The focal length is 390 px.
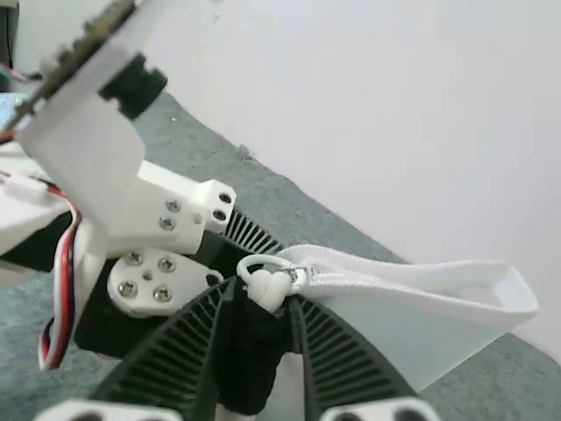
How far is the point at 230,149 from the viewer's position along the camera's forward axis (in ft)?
2.227

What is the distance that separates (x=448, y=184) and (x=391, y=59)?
0.596 feet

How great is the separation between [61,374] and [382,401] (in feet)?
0.972

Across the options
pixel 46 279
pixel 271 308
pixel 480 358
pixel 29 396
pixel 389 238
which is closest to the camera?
pixel 271 308

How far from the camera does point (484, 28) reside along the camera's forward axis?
453mm

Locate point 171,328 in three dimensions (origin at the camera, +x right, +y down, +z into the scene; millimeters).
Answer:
(-29, 29, 99)

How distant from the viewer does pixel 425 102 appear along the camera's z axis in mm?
512

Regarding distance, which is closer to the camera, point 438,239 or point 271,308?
point 271,308

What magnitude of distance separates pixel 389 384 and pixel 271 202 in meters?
0.494

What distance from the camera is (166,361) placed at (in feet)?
0.294

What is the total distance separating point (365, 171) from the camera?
58.4 cm

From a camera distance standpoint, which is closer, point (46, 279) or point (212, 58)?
point (46, 279)

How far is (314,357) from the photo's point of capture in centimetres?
9.4

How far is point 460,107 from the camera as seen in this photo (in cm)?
48.9

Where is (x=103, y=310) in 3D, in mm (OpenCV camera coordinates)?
(-70, 38, 150)

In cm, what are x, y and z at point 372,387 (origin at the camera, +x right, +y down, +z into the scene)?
(1.8, 3.7, 8.4)

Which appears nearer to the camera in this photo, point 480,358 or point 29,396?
point 29,396

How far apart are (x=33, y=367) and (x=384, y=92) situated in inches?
19.33

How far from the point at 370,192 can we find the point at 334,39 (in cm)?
22.5

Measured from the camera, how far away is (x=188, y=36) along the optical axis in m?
0.714

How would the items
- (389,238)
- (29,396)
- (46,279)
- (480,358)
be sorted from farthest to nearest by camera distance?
(389,238), (480,358), (46,279), (29,396)

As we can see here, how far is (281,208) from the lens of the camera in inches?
22.40

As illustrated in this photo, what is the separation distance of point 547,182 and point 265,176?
14.98 inches
